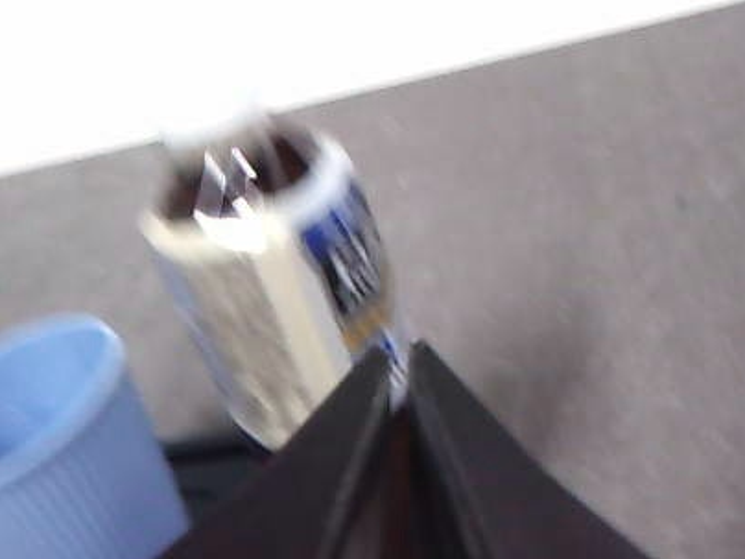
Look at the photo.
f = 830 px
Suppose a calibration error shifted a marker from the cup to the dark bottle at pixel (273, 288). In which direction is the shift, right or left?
right
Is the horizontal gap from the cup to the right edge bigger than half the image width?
yes
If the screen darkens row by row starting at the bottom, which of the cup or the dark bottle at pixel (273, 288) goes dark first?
the cup
